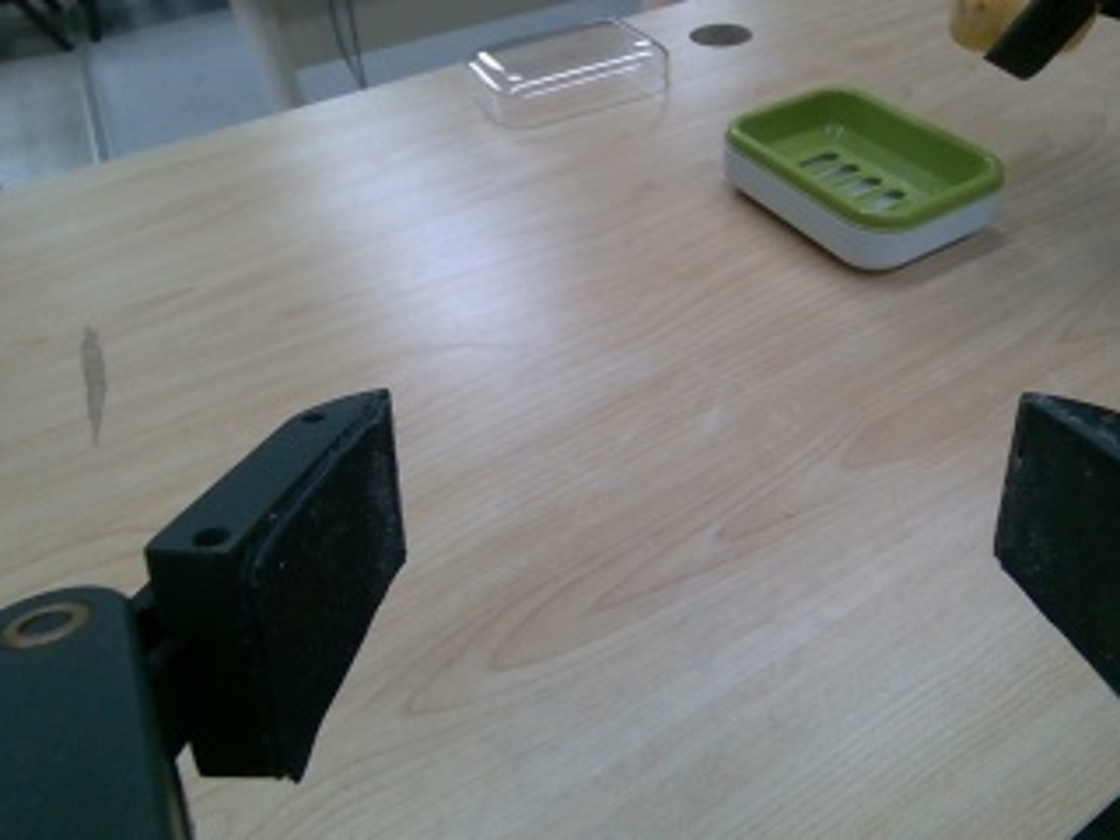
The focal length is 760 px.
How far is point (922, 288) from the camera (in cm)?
36.4
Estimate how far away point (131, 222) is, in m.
0.457
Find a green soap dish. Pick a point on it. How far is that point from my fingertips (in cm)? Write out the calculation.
Where the fingertips would meet: at (692, 463), depth: about 11.2 cm
Green soap dish: at (883, 183), depth: about 41.2 cm
Forward = object depth - fingertip depth = 41.2 - 11.2 = 30.0 cm
Right of the fingertips: about 13.3 cm
Down from the fingertips: about -13.4 cm
Total distance = sqrt(forward^2 + right^2 + down^2) = sqrt(30.0^2 + 13.3^2 + (-13.4)^2) = 35.4 cm
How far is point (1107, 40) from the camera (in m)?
0.557
